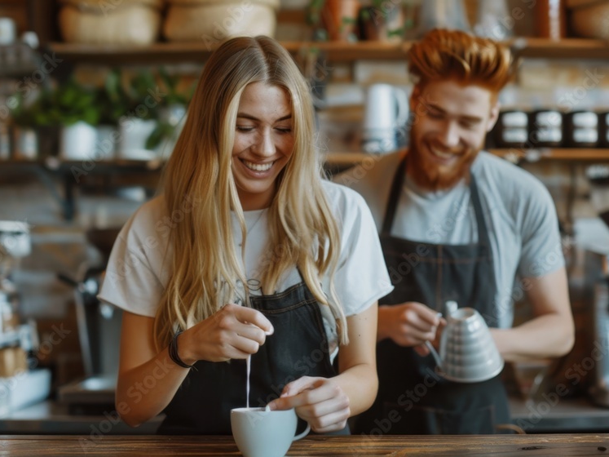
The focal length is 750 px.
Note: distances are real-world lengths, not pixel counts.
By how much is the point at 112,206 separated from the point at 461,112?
160 centimetres

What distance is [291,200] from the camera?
140 centimetres

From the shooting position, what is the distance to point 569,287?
2782 millimetres

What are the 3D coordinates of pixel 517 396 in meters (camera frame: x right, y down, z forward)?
(0.75, 0.59, 2.61)

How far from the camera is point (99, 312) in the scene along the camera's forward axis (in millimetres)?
2636

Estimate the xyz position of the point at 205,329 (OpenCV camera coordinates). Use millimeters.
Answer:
(-151, 155, 1153)

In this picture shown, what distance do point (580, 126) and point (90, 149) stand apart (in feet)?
5.79

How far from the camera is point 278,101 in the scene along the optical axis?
1.36 meters

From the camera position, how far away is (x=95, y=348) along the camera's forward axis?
2.67m

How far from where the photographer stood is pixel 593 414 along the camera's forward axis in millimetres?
2323

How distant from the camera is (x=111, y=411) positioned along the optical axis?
2414 millimetres

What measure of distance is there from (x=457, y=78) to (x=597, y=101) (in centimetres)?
121

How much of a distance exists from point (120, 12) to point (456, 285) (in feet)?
5.25

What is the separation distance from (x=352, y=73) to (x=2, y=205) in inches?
58.3

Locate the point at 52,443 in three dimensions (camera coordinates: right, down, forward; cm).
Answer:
(-39, 33, 117)

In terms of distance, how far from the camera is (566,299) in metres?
2.03

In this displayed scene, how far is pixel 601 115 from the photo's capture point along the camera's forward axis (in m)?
2.64

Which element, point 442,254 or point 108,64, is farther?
point 108,64

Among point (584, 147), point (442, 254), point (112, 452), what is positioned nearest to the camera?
point (112, 452)

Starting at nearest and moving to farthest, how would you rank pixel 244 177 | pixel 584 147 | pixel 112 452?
pixel 112 452
pixel 244 177
pixel 584 147

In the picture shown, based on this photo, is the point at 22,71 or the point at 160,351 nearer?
the point at 160,351

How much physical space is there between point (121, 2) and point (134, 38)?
5.3 inches

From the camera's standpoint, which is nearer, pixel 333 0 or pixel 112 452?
pixel 112 452
